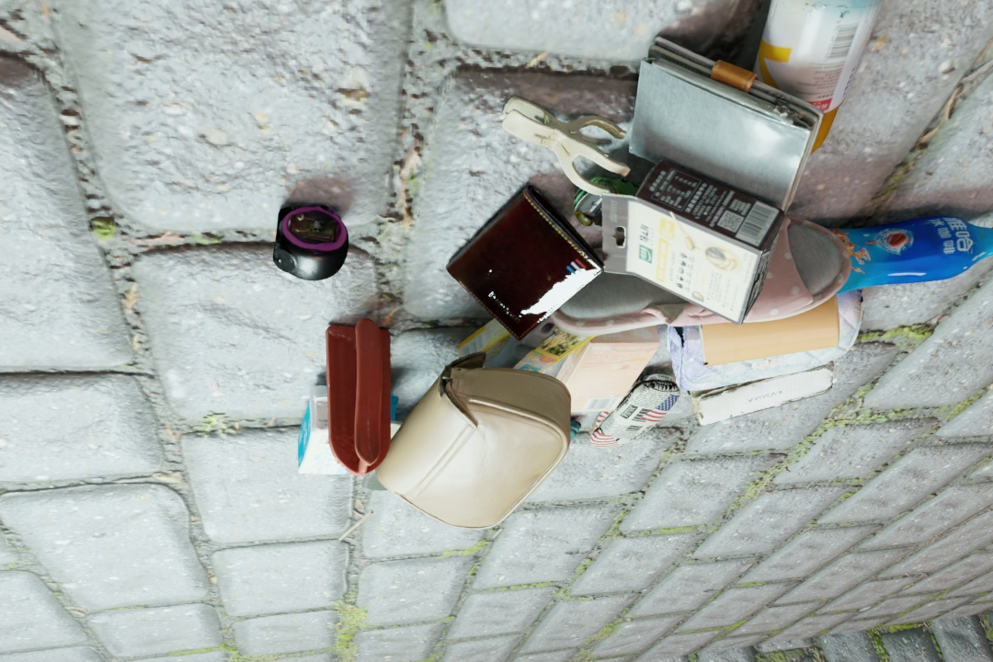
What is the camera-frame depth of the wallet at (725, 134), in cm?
60.7
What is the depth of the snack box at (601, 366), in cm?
96.0
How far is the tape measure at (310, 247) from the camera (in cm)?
66.6
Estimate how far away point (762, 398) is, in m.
0.981
